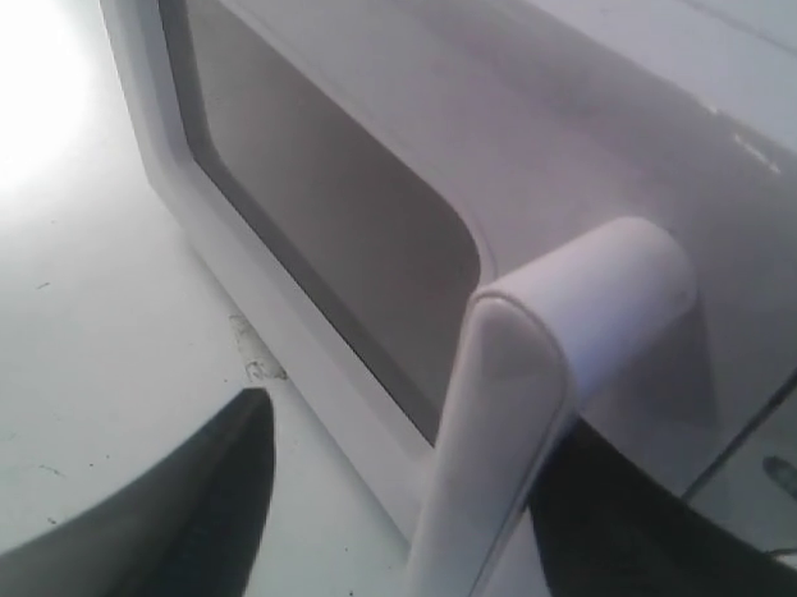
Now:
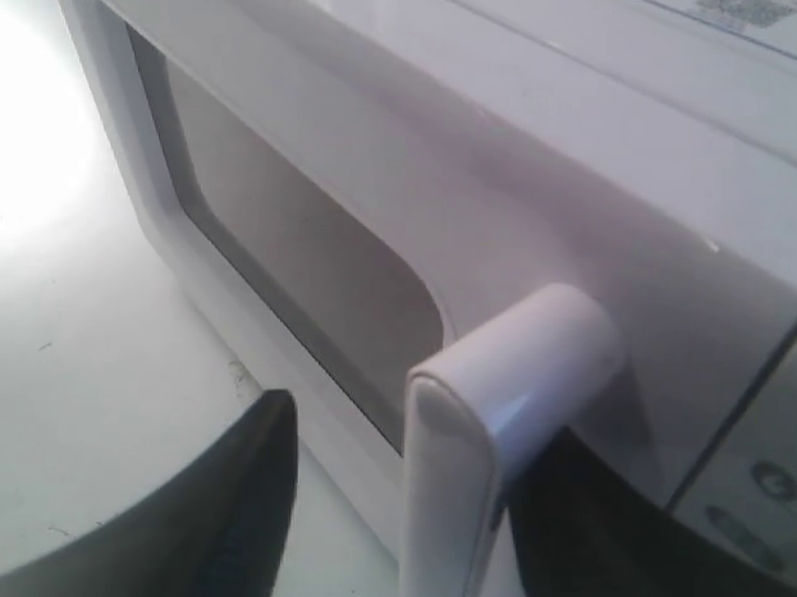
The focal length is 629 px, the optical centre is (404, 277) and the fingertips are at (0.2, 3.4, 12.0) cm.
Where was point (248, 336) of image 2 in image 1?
[254, 286]
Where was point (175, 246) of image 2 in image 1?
[184, 194]
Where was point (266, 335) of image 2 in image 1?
[273, 285]
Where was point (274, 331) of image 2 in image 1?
[281, 281]
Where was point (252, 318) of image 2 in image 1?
[259, 268]
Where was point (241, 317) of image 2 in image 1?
[247, 266]
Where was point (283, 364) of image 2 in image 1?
[290, 319]
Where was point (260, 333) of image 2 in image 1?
[266, 282]
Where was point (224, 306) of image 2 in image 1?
[230, 254]
